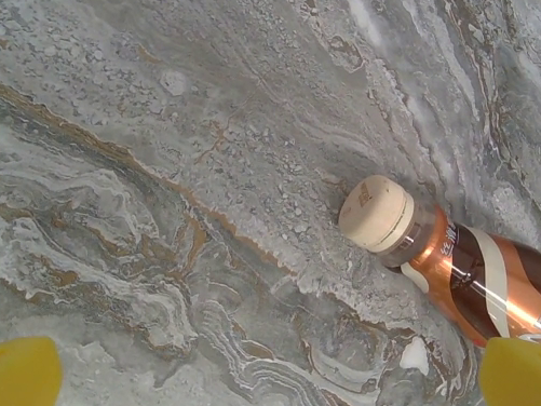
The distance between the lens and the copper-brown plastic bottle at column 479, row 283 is 18 centimeters.
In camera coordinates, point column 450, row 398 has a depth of 23 centimeters.
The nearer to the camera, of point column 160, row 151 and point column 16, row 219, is point column 16, row 219.
